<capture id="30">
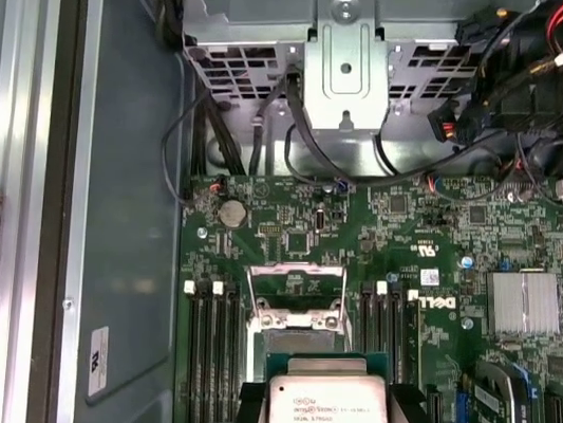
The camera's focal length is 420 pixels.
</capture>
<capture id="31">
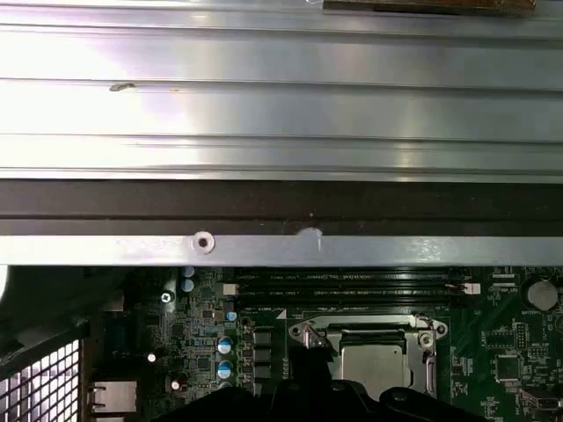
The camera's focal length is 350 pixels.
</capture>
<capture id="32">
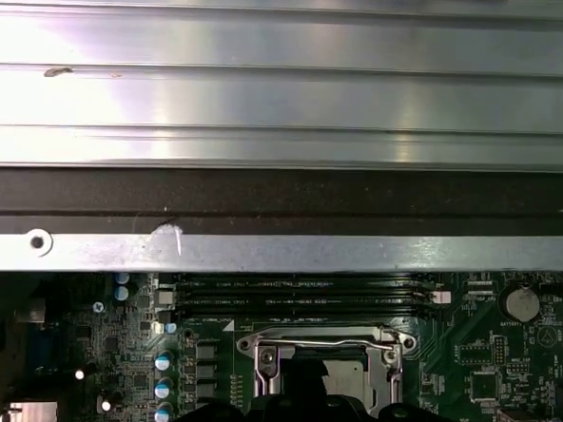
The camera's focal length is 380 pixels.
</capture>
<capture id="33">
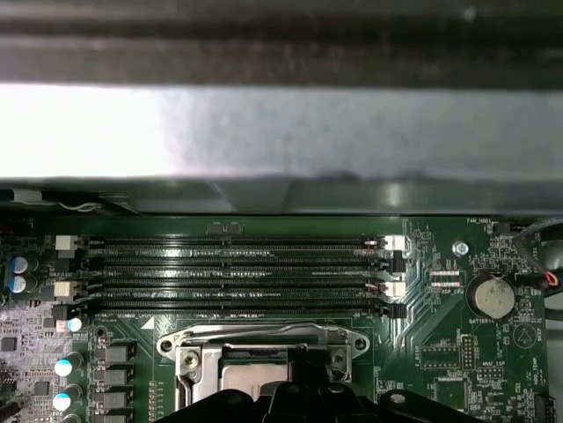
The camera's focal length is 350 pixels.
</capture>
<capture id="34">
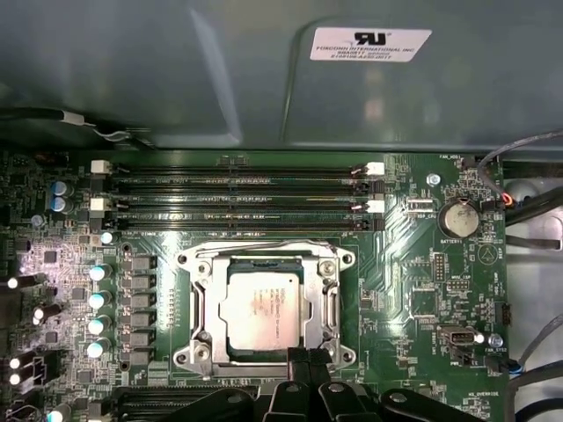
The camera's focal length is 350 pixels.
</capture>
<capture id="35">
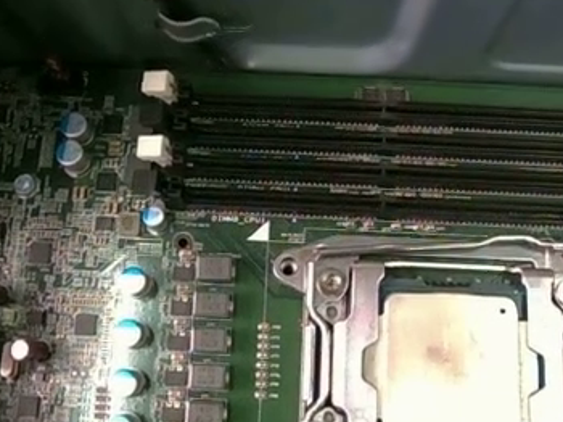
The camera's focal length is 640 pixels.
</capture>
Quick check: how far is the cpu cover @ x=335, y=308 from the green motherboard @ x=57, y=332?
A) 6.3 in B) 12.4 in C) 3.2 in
C
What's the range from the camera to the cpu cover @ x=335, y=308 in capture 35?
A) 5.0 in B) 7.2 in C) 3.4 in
B
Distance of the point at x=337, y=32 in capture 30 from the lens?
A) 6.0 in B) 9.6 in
B
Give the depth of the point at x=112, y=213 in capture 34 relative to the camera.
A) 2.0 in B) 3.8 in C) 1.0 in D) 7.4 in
D
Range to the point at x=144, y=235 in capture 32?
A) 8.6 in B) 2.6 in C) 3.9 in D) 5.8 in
B
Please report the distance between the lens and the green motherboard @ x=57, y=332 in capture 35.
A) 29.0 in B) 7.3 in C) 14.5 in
B
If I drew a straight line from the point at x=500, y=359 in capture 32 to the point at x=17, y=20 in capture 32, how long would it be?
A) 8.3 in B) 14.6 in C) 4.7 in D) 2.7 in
B
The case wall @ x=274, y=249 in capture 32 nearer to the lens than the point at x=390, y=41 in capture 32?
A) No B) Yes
B
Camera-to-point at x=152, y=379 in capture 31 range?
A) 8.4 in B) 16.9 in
A
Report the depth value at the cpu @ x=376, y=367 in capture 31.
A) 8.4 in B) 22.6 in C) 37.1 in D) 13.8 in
A
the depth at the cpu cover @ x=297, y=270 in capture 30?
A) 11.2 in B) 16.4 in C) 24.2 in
A
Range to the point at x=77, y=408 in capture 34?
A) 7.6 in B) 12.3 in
A
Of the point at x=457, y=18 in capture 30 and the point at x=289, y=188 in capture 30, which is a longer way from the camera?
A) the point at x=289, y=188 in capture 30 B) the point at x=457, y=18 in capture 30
A
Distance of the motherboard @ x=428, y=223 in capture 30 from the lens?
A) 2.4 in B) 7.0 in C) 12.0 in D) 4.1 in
C
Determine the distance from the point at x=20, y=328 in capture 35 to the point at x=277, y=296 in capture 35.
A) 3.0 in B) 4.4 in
A
